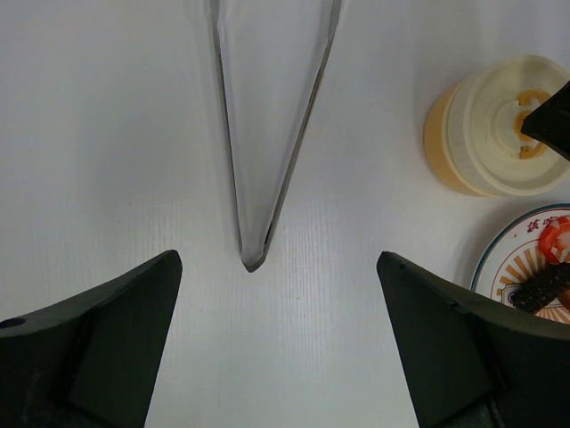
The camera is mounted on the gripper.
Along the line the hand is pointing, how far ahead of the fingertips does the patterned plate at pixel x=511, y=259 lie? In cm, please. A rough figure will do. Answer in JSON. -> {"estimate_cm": 12}
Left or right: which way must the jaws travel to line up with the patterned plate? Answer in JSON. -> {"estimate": "right"}
